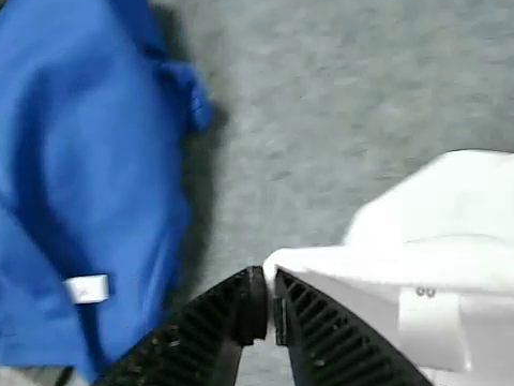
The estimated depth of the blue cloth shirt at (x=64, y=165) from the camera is 247 mm.
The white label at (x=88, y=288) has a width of 14 mm.
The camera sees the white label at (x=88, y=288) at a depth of 243 mm.
